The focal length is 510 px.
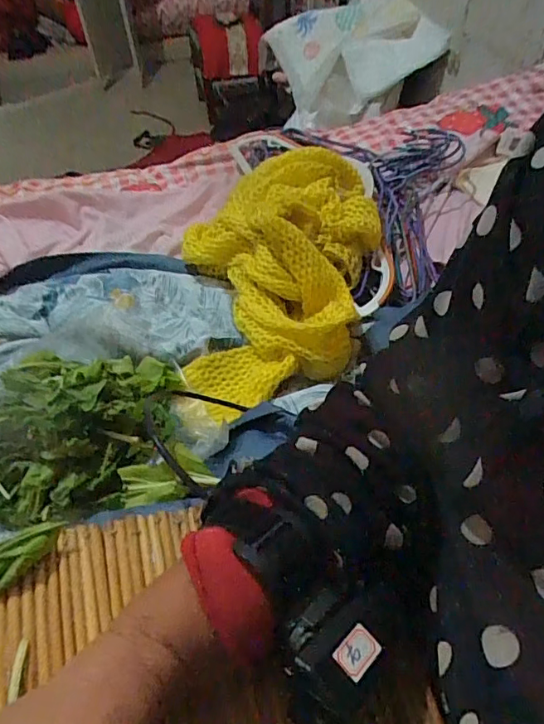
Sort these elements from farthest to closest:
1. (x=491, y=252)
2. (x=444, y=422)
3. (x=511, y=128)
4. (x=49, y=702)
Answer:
(x=511, y=128) > (x=444, y=422) > (x=491, y=252) > (x=49, y=702)

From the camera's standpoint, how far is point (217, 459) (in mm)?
418

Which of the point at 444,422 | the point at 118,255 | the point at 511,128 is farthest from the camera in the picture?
the point at 511,128

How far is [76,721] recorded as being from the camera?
17.8 centimetres

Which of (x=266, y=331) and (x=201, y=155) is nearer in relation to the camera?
(x=266, y=331)

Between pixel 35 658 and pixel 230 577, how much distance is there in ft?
0.367

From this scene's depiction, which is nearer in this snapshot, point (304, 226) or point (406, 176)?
point (304, 226)

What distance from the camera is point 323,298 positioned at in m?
0.549

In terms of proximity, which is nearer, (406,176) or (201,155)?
(406,176)

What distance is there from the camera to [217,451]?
427mm

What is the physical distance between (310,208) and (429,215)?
19.9cm

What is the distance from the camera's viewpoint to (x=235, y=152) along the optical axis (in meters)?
0.805

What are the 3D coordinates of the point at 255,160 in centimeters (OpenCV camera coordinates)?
(-2.6, -32.5, 81.8)

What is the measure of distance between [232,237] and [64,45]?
88.93 inches

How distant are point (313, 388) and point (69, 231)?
1.493ft

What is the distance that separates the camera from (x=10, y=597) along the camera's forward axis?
266 mm

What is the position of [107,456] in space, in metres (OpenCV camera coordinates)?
(-0.132, 0.076, 0.409)

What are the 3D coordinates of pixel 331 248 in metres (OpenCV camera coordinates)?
(0.067, -0.127, 0.572)

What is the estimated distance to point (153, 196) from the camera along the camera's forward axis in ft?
2.554

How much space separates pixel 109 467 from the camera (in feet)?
1.331

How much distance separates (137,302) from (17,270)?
0.579 feet

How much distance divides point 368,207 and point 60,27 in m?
2.316

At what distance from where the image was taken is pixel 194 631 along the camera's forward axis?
0.213 meters
